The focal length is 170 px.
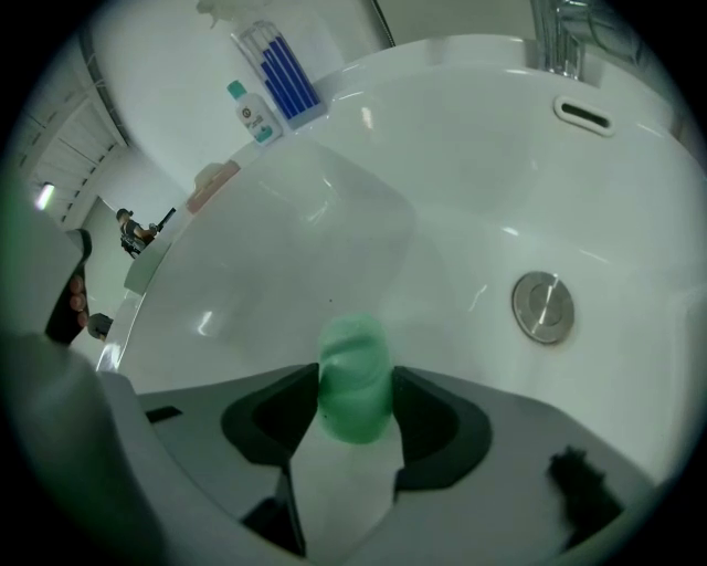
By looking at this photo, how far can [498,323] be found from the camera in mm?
107

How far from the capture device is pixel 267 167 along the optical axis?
158mm

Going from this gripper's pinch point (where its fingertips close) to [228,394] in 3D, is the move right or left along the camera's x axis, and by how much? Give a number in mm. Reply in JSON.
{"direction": "left", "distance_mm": 42}

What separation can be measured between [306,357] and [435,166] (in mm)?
218

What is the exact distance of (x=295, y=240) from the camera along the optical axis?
0.624 ft

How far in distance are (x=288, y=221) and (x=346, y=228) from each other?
0.234 feet

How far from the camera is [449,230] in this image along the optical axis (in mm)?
150

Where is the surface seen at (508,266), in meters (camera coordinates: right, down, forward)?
(0.136, -0.014, 0.116)

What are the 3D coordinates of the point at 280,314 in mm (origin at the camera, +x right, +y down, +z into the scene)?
(-80, 33, 166)

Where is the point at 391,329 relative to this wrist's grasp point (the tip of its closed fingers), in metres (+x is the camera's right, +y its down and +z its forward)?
(0.038, -0.013, 0.030)

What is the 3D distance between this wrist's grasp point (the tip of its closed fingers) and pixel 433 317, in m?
0.079

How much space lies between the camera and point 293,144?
0.531 ft

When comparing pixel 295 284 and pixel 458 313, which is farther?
pixel 295 284

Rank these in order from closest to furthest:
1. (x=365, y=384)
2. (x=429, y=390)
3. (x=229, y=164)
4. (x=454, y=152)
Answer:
(x=429, y=390)
(x=365, y=384)
(x=454, y=152)
(x=229, y=164)

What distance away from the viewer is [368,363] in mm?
91

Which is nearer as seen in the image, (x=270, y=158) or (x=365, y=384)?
(x=365, y=384)

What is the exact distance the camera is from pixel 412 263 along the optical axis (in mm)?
153

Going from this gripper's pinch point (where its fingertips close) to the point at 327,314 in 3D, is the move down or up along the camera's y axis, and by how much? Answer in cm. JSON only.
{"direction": "up", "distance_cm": 2.3}

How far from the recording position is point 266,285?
0.178m

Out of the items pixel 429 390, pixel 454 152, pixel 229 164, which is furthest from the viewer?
pixel 229 164

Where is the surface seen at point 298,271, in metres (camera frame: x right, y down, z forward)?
(-0.063, -0.013, 0.180)

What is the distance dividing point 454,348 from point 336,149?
0.242 meters

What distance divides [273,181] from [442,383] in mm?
239

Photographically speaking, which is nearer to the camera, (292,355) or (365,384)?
(365,384)

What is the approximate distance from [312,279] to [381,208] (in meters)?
0.115

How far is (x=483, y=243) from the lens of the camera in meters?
0.132

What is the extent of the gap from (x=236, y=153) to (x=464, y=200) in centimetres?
41.3
